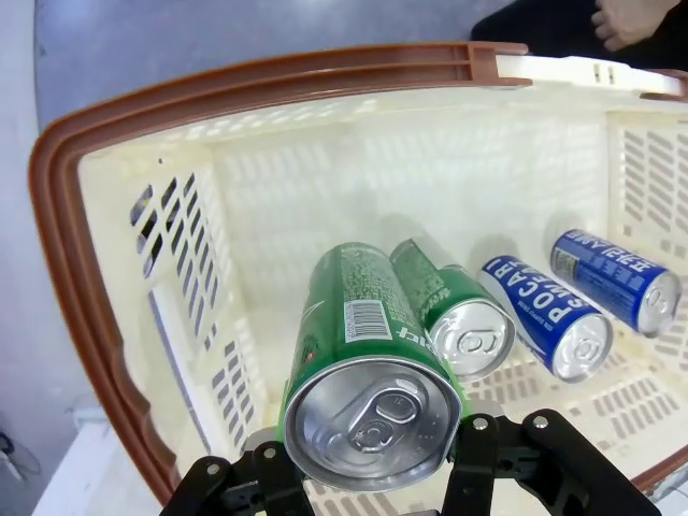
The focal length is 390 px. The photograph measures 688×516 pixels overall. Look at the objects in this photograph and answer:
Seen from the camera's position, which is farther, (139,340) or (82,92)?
(82,92)

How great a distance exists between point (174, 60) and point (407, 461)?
4.173 ft

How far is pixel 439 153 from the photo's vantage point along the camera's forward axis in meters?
0.297

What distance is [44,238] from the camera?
92 mm

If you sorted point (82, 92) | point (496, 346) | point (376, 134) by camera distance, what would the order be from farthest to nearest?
point (82, 92) → point (376, 134) → point (496, 346)

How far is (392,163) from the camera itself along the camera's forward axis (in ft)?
0.972

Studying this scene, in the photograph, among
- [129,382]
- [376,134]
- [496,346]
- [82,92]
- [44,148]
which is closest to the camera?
[44,148]

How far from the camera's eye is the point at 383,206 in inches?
12.12

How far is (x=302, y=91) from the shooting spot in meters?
0.095

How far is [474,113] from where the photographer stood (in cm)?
28.8

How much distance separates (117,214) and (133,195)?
2.0 cm

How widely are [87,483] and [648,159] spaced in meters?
1.827

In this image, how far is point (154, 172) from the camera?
170 millimetres

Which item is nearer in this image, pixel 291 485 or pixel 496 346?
pixel 291 485

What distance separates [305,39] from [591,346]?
44.65 inches

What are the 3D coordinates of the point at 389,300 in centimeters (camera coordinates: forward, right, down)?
(15.8, 1.6, 0.9)

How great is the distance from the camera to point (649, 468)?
19.7 cm

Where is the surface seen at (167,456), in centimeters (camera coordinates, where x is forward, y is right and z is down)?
(13.0, -7.3, 7.0)

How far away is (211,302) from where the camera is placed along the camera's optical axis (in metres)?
0.237

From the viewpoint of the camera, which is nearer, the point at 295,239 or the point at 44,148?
the point at 44,148

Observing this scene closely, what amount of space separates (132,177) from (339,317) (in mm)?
106

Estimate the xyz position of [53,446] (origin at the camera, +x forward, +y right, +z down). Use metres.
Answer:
(1.467, -1.567, 0.885)

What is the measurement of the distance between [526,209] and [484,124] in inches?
3.38
